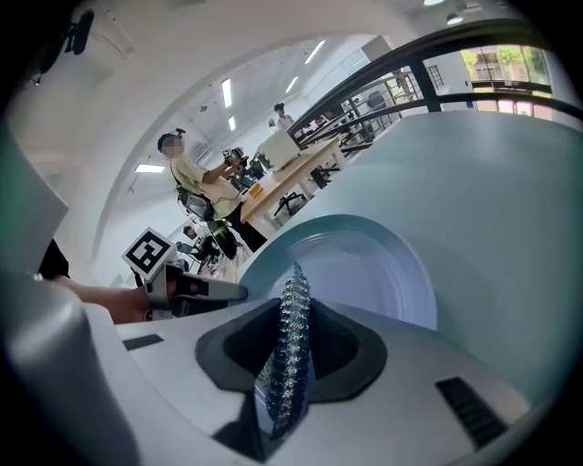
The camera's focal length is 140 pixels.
Between the scrubber located at (289, 346) and the plate located at (365, 265), the one that lies farther from the camera is the plate.
The surface at (268, 271) lies at roughly 0.234 metres from the camera.
Along the camera's viewing axis, the surface at (301, 250) is 0.222 metres out.
The camera sees the surface at (216, 192) at a depth of 0.973 metres.
Relative to the camera, the surface at (393, 152) sits at a depth of 0.253 metres.
Measured from the camera, the closer of the surface at (210, 146) and the surface at (376, 128) is the surface at (376, 128).
The depth of the surface at (169, 181) is 3.875 metres.
